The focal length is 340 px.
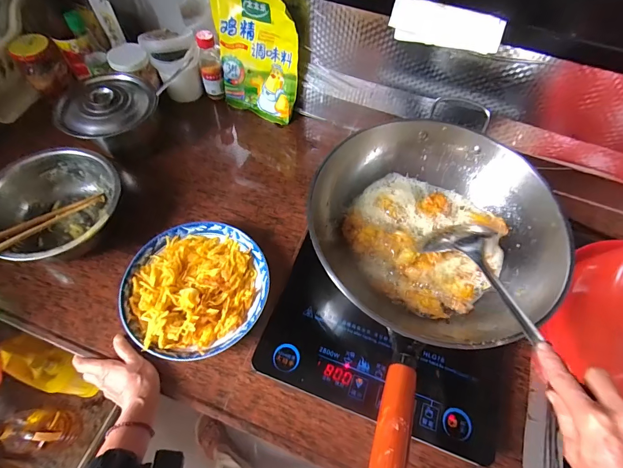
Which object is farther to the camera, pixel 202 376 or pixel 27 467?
pixel 27 467

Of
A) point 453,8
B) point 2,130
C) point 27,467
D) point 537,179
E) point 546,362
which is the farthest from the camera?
point 27,467

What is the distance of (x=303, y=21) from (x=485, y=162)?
40.3 centimetres

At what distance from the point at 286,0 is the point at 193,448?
1301mm

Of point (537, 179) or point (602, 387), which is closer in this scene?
point (602, 387)

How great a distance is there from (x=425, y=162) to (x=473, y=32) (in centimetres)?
19.7

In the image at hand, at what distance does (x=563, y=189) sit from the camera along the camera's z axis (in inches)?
27.14

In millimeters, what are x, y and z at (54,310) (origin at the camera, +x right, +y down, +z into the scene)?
(-395, 118, 527)

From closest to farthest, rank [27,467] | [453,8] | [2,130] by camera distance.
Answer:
[453,8] → [2,130] → [27,467]

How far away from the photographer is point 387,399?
33.2cm

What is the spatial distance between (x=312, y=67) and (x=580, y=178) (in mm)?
564

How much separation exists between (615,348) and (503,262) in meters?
0.18

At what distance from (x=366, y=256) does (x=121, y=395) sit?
383mm

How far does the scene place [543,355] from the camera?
0.33 metres

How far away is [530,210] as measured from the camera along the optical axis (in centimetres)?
51.3

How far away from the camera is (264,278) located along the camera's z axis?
0.52m

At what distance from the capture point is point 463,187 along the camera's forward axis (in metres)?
0.58

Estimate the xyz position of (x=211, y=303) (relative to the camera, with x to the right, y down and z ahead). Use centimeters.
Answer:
(-14.6, 10.2, 50.2)

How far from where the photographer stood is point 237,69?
68.6 cm

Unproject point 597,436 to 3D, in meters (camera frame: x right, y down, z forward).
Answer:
(0.215, 0.152, 0.258)

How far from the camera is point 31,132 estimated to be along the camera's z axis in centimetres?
73.9

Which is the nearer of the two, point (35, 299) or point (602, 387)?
point (602, 387)

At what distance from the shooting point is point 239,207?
2.058 ft
